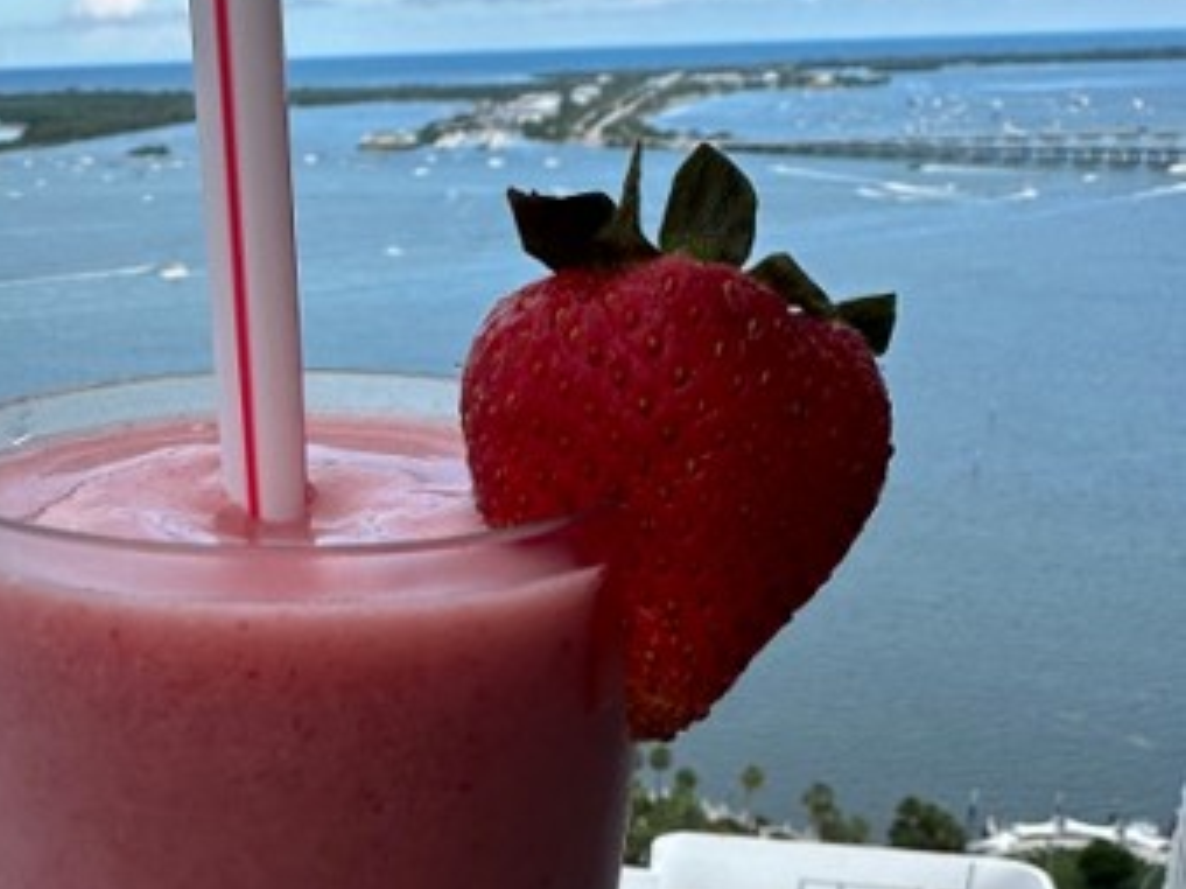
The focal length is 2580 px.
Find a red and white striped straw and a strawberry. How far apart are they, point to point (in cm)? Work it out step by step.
Red and white striped straw: pixel (239, 89), depth: about 25.2 cm
Strawberry: pixel (680, 425), depth: about 24.3 cm
Difference in the image plane: about 5.4 cm
Depth difference = 25.2 - 24.3 = 0.9 cm
Straight-line distance = sqrt(difference in the image plane^2 + depth difference^2) = sqrt(5.4^2 + 0.9^2) = 5.5 cm
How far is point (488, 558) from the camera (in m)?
0.249
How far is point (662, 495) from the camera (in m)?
0.248
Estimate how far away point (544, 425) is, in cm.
25.0
